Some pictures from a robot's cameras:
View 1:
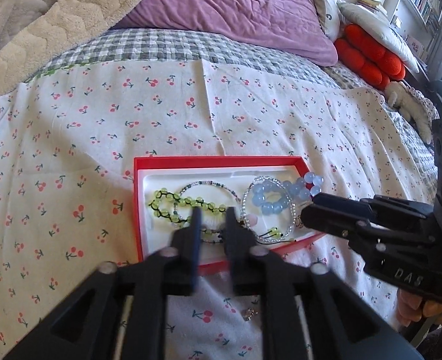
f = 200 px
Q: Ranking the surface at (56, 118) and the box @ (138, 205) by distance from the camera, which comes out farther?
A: surface at (56, 118)
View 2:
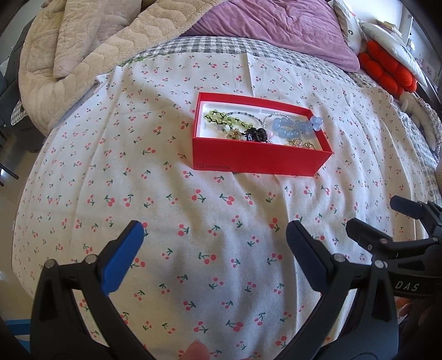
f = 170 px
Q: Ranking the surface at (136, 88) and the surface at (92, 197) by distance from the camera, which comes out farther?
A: surface at (136, 88)
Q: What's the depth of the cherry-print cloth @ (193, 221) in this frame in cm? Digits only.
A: 18.4
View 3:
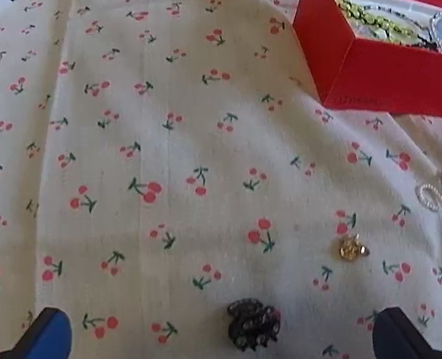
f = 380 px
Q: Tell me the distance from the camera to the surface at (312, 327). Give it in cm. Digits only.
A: 16.8
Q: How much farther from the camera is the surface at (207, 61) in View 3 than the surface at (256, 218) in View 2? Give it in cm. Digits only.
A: 5.3
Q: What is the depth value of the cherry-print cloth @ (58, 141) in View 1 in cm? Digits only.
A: 17.8
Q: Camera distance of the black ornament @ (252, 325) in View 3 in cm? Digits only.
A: 16.1
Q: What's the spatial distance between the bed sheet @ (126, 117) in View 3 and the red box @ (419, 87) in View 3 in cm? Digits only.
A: 18.8
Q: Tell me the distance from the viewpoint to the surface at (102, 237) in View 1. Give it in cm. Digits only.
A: 15.3
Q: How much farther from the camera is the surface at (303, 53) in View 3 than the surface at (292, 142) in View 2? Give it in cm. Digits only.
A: 3.7
